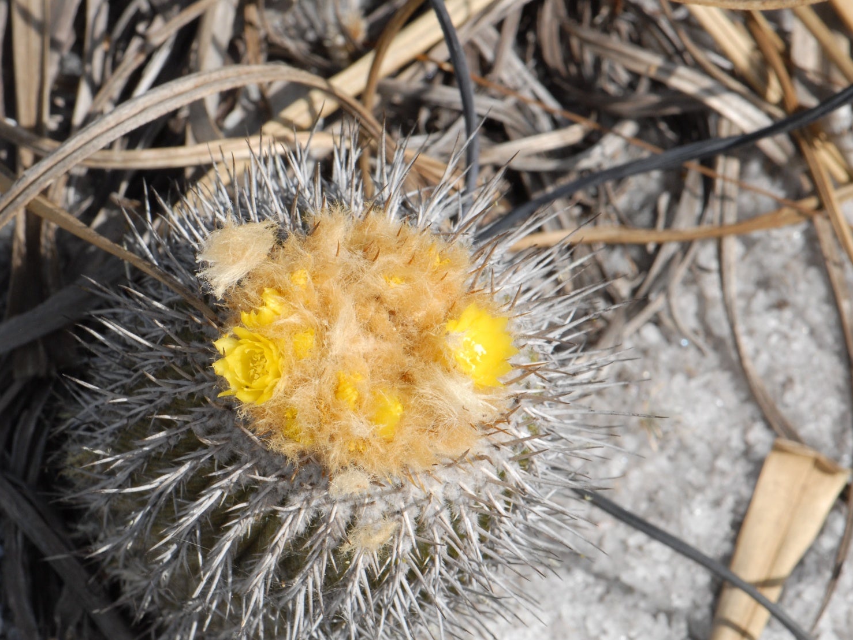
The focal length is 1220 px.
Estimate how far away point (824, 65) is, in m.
0.362
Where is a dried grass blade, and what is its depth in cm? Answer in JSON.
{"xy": [98, 140], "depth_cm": 26.6}
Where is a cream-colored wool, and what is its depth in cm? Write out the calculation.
Location: (358, 341)
Edges: (200, 258), (501, 412)
Apparent size = sqrt((501 - 200)^2 + (412 - 258)^2) = 338 px
True size: about 6.1 cm
Distance = focal length * true size / apparent size = 1220 * 6.1 / 338 = 22.0 cm
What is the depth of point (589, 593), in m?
0.345
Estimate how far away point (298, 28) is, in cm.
34.4
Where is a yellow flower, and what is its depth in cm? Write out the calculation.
Location: (481, 345)
Edges: (466, 307), (497, 385)
Apparent size = sqrt((497 - 466)^2 + (385 - 307)^2) = 84 px
True size: about 1.5 cm
Distance = focal length * true size / apparent size = 1220 * 1.5 / 84 = 21.8 cm
